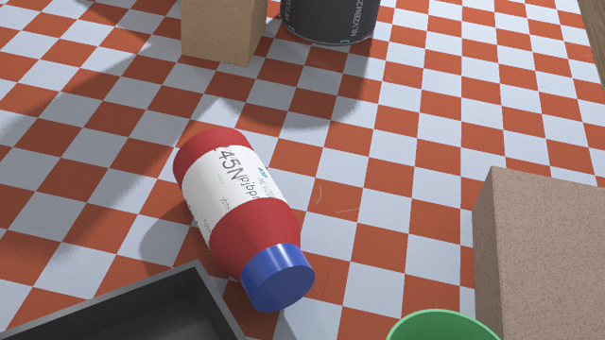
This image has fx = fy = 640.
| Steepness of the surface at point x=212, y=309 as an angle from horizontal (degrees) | 90 |
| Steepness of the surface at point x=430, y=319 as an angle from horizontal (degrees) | 90 |
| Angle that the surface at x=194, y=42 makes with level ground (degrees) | 90 |
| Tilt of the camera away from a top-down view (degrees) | 48 |
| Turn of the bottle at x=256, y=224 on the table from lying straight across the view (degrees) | 64 |
